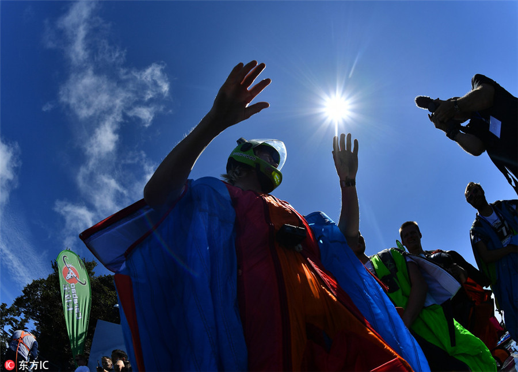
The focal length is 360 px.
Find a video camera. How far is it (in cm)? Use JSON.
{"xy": [432, 108], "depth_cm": 199.5}
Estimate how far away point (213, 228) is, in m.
1.426
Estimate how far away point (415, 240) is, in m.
3.071
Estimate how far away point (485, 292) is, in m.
2.887
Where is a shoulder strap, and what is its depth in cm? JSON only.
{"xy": [391, 269], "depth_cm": 249.5}
